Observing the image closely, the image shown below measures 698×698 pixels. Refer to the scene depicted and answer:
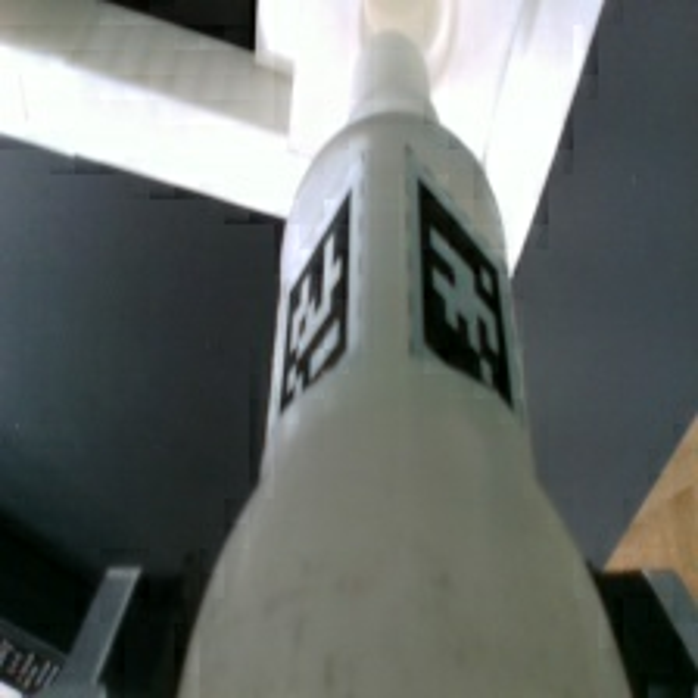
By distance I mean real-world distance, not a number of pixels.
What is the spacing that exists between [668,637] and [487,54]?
12.6 cm

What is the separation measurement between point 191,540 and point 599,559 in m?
0.276

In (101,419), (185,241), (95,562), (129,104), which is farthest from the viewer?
(95,562)

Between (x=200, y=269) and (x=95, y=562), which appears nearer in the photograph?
(x=200, y=269)

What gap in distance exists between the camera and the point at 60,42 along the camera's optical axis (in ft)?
0.572

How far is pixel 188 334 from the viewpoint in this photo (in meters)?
0.256

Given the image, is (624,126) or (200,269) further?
(200,269)

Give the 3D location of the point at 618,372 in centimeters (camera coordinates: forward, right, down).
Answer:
(26.8, 14.3, 0.9)

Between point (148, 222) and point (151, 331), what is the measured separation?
3.9 cm

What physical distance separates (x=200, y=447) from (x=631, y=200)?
236 millimetres

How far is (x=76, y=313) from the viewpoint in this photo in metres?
0.249

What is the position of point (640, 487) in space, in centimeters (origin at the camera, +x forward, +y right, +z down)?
(30.8, 17.8, 5.1)

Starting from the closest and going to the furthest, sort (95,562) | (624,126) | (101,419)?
(624,126)
(101,419)
(95,562)

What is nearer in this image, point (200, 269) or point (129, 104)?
point (129, 104)

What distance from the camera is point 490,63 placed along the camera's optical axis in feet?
0.570

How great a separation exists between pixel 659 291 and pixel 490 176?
121 millimetres

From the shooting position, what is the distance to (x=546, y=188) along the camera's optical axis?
0.221 m

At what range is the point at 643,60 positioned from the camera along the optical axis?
198 millimetres

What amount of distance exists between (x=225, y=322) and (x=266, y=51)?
3.51 inches

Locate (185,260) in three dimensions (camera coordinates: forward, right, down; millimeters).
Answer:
(237, -81, -22)

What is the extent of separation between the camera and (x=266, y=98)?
0.188 metres

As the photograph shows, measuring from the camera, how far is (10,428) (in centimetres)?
28.2

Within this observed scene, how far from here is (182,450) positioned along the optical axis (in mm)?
290
